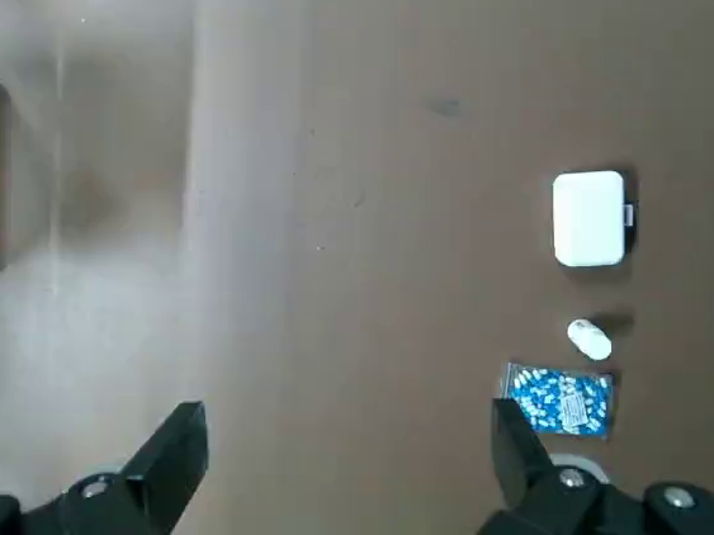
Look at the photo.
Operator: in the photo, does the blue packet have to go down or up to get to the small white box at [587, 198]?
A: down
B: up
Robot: B
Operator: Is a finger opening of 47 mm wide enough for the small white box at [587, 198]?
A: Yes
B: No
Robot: B
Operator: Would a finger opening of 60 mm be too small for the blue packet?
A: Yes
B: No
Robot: A
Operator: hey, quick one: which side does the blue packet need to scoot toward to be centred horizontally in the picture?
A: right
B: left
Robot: B
